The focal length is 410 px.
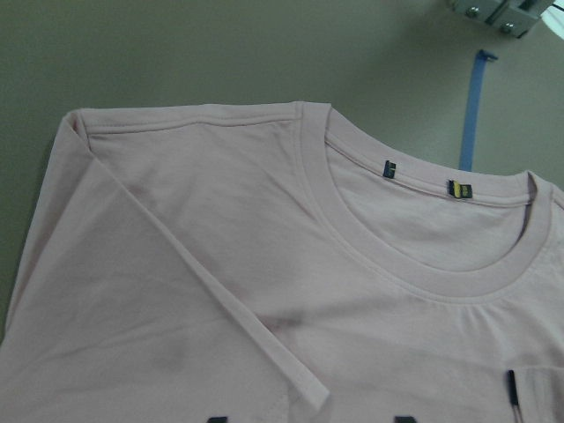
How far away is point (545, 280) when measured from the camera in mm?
289

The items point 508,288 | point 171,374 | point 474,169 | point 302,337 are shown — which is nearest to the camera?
point 171,374

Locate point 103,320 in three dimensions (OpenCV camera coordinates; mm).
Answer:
(-92, 55, 211)

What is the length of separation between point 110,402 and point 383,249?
0.177 metres

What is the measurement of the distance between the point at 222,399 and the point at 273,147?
153 millimetres

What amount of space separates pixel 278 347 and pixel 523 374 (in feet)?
0.525

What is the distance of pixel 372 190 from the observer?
278 mm

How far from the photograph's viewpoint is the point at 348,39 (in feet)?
1.038

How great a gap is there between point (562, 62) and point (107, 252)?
1.355 ft

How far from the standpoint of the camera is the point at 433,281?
267 millimetres

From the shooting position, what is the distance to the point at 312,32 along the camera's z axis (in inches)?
12.18

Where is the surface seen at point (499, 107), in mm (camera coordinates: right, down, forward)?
(176, -86, 333)

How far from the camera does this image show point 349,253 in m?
0.258

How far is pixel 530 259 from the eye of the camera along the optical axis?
292 millimetres

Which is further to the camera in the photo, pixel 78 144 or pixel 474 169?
pixel 474 169

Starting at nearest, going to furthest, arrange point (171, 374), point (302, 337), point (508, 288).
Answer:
point (171, 374)
point (302, 337)
point (508, 288)

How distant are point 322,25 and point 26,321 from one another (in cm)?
27.6

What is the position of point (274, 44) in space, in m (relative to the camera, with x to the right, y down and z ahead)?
(-0.006, -0.123, 0.297)

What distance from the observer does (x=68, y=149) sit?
0.773ft

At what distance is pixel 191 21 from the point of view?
0.286m

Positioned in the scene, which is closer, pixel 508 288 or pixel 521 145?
pixel 508 288

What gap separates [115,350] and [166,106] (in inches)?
5.81

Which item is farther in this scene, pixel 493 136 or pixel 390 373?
pixel 493 136
